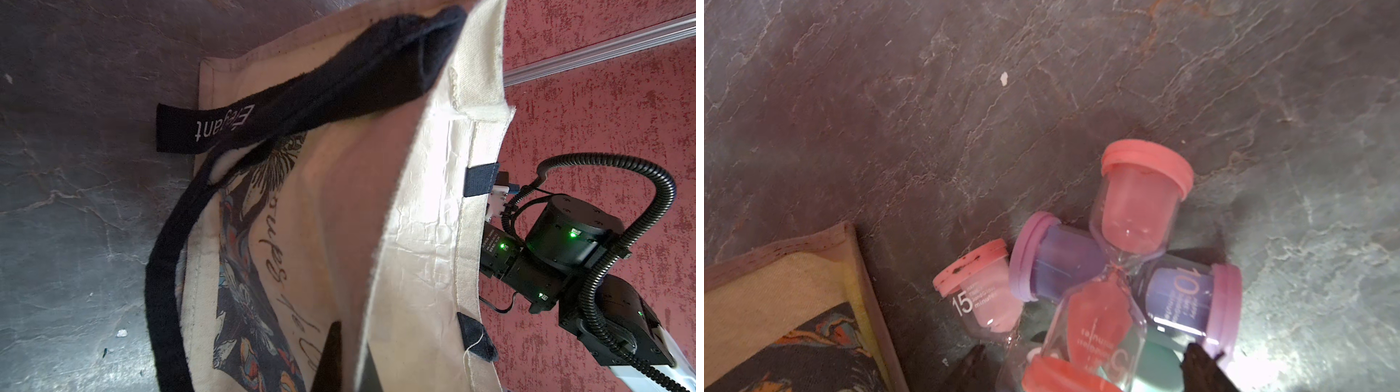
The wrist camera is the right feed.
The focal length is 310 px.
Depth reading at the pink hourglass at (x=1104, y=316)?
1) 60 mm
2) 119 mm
2
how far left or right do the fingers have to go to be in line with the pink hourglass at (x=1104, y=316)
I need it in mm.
8 mm right
